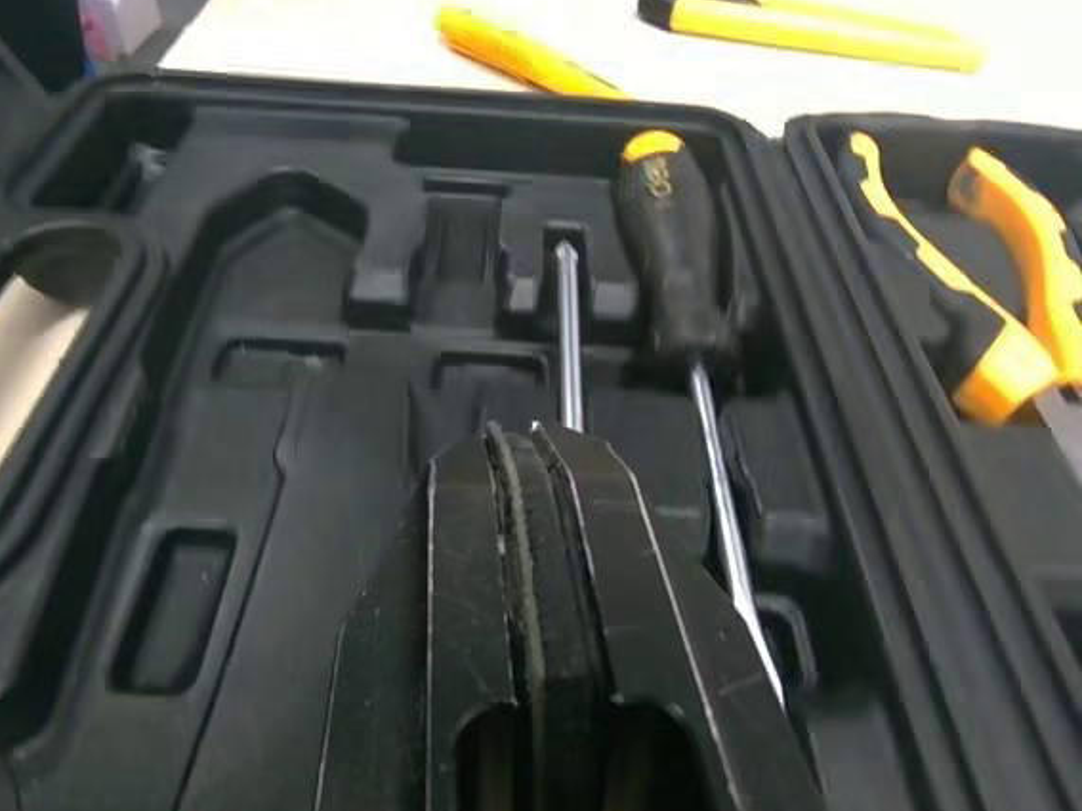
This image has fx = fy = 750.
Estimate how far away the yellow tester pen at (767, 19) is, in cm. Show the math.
Actual size ~ 14.1 cm
Edge pixels: (637, 1), (979, 50)
Apparent size = sqrt((979 - 637)**2 + (50 - 1)**2) = 345 px
Depth = focal length * actual size / apparent size = 750 * 14.1 / 345 = 30.7 cm
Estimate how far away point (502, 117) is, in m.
0.21
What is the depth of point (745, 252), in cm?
18.0
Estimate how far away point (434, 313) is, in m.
0.18
